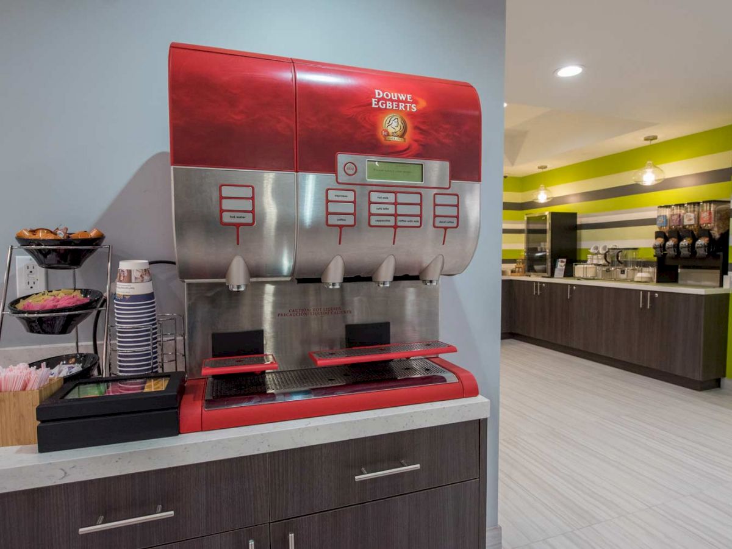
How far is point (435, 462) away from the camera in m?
1.11

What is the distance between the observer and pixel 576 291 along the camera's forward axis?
17.0ft

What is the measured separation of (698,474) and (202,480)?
2843 mm

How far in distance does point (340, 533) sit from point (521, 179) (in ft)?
22.9

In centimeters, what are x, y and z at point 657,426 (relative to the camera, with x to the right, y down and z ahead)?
(215, 112, 318)

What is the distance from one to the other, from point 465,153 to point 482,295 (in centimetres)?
74

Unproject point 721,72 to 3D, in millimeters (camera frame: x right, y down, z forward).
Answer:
(2522, -1433, 3051)

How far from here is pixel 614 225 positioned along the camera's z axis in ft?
17.8

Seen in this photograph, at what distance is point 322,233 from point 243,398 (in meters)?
0.45

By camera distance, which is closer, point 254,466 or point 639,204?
point 254,466

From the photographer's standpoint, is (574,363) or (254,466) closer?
(254,466)

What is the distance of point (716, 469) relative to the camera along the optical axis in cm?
254

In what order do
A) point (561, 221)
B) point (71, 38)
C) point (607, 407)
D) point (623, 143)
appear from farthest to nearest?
1. point (561, 221)
2. point (623, 143)
3. point (607, 407)
4. point (71, 38)

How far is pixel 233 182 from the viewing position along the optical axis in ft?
3.36

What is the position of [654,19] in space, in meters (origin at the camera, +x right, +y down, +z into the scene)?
(1.57, -1.39, 2.34)

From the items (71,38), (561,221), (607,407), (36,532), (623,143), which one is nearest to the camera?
(36,532)

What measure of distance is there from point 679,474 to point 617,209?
12.4ft

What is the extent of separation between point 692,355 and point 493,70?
3.69 meters

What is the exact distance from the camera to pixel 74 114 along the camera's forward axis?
131 centimetres

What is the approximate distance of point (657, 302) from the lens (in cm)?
426

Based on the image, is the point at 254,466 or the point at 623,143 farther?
the point at 623,143

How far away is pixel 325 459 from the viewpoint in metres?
1.02

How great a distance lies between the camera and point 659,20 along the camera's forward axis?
2.35 metres
